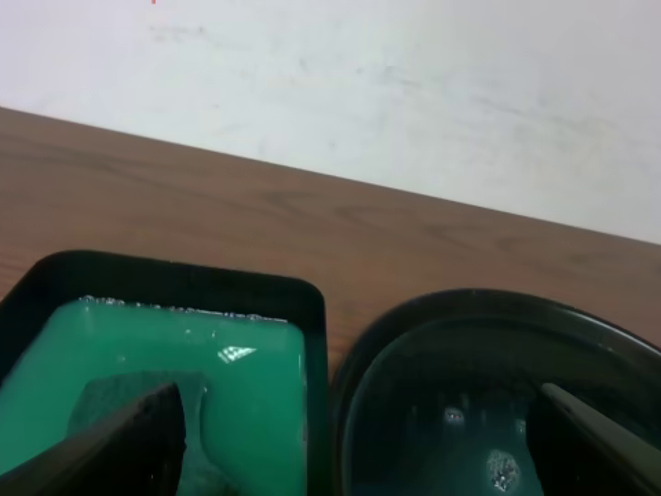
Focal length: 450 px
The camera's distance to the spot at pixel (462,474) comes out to 267 millimeters.
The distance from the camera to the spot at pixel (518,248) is 545 millimeters.
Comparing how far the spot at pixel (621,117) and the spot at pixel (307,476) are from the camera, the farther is the spot at pixel (621,117).
